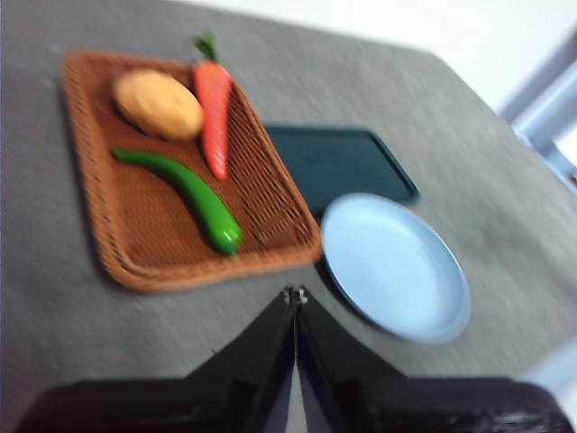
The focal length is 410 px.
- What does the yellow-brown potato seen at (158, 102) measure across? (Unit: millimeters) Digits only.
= 64
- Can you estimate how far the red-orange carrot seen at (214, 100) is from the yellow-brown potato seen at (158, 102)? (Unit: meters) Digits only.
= 0.064
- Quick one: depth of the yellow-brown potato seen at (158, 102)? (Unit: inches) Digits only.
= 16.6
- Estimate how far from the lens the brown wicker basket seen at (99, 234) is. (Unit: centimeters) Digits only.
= 30.2
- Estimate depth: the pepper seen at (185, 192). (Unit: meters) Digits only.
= 0.403
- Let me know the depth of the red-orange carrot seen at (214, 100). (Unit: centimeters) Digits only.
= 46.1
